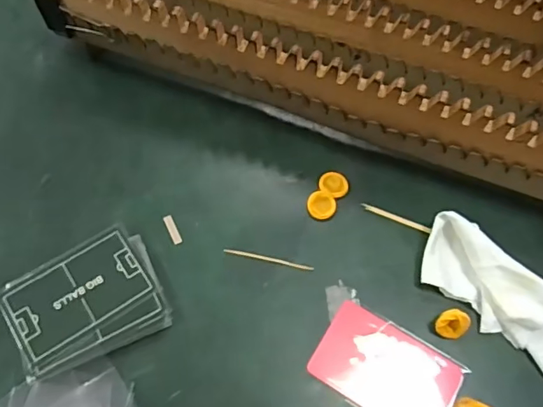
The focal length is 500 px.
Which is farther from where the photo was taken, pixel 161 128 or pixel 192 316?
pixel 161 128

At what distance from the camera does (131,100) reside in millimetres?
390

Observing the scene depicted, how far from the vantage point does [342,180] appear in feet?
1.20

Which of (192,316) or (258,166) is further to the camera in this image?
(258,166)

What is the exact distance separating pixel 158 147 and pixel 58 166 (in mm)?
71

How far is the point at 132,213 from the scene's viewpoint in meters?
0.35

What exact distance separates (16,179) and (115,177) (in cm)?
6.9

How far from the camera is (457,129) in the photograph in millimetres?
319

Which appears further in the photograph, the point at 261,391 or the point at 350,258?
the point at 350,258

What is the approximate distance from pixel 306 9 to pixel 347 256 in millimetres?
178

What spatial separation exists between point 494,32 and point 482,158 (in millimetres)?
108

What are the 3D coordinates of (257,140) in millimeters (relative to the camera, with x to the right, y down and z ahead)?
(-10, -47, 377)

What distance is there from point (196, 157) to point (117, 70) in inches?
4.18

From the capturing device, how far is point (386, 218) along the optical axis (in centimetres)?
35.6

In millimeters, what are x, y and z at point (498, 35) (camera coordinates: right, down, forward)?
(171, -127, 371)

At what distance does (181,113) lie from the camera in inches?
15.14

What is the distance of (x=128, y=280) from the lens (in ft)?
1.06

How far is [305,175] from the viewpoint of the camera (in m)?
0.37

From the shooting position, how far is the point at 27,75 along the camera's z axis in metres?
0.40

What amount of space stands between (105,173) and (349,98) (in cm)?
17.9

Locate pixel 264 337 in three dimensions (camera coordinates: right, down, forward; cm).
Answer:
(-0.4, 8.6, 32.1)
